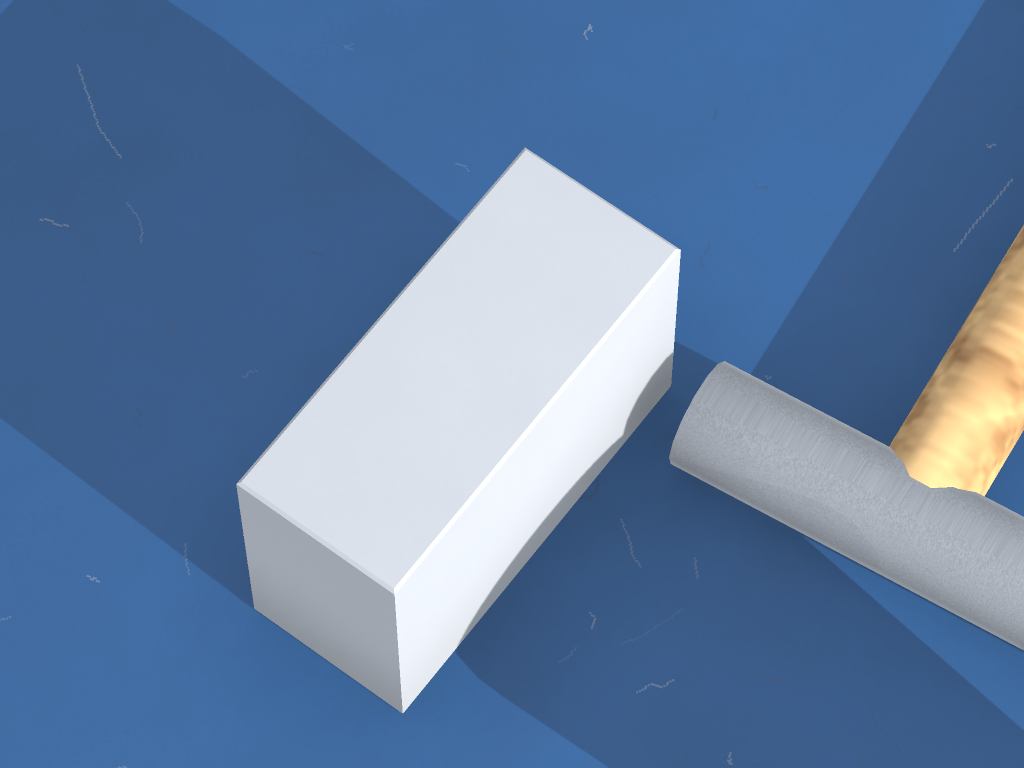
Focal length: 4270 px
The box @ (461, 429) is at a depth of 928 mm.
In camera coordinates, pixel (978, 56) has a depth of 1050 mm.
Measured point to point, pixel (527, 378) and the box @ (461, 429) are 19 mm apart.
